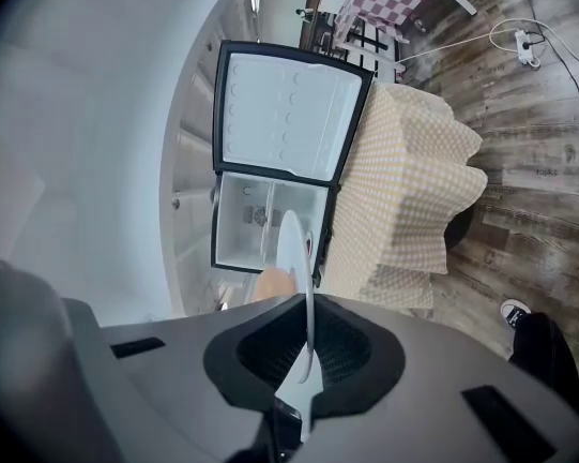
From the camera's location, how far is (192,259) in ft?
12.373

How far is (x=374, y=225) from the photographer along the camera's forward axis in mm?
360

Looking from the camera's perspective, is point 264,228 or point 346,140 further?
point 264,228

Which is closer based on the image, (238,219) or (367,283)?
(367,283)

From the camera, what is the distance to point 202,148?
12.579 feet

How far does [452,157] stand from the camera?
246 mm

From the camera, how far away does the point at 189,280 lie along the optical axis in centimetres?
367.1

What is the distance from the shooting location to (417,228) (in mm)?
310

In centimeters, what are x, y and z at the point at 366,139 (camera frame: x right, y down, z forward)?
(22.4, -27.1, 40.1)

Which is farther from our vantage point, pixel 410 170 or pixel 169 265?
pixel 169 265

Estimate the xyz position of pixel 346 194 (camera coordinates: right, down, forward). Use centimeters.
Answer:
(20.3, -13.2, 54.6)

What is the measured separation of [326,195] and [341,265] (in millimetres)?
278

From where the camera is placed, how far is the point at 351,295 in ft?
1.464

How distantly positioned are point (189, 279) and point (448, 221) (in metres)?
4.588

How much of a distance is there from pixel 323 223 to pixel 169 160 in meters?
1.672

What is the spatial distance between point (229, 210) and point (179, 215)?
3.468m

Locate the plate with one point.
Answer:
(295,269)

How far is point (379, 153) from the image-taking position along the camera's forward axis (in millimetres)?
339
